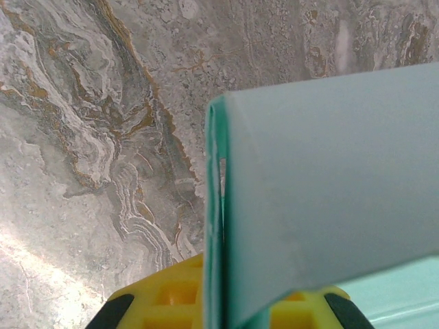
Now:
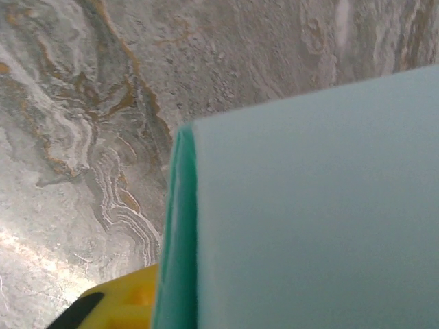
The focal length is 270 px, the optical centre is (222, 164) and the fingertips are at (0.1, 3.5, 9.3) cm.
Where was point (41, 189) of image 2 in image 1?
[67, 200]
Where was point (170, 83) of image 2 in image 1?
[185, 106]
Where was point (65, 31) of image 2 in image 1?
[96, 60]
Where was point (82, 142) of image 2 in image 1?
[105, 158]
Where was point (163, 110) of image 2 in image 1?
[178, 129]
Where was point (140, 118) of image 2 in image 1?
[158, 136]
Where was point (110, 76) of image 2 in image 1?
[133, 99]
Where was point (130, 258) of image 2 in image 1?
[143, 265]
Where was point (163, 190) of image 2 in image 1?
[176, 202]
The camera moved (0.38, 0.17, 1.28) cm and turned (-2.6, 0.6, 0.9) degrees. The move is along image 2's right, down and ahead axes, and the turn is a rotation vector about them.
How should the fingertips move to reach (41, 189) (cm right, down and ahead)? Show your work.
In image 1: (67, 200)
Lens distortion: small
With the camera's turn undone = (67, 200) rotated by (2.6, -0.6, -0.9) degrees = (65, 190)
Shift in x = 65 - 41 = 24 px
Pixels from centre = 65 - 222 = -157 px
Depth = (focal length × move right - pixels from centre × move ahead) / shift = (270 × 0.38 - (-157) × 1.28) / 24 = (102.6 - (-200.96)) / 24 = 303.56 / 24 = 12.6 cm
Right of the camera = (x - centre x) × depth / focal length = (41 - 222) × 12.6 / 270 = -8.4 cm
Down from the camera = (y - centre y) × depth / focal length = (189 - 164) × 12.6 / 270 = 1.2 cm
From the fingertips = (right, down, depth) - fingertips = (-8.4, 1.2, 12.6) - (0.1, 3.5, 9.3) = (-8.5, -2.3, 3.3) cm
Is that point where the fingertips would close? no
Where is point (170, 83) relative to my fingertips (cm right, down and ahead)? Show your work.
In image 1: (185, 106)
Lens distortion: small
With the camera's turn undone = (185, 106) rotated by (2.6, -0.6, -0.9) degrees = (181, 94)
Shift in x = 181 - 170 = 11 px
Pixels from centre = 181 - 222 = -41 px
Depth = (focal length × move right - pixels from centre × move ahead) / shift = (270 × 0.38 - (-41) × 1.28) / 11 = (102.6 - (-52.48)) / 11 = 155.08 / 11 = 14.1 cm
Right of the camera = (x - centre x) × depth / focal length = (170 - 222) × 14.1 / 270 = -2.7 cm
Down from the camera = (y - centre y) × depth / focal length = (83 - 164) × 14.1 / 270 = -4.2 cm
From the fingertips = (right, down, depth) - fingertips = (-2.7, -4.2, 14.1) - (0.1, 3.5, 9.3) = (-2.8, -7.7, 4.8) cm
Is that point where the fingertips would close? no
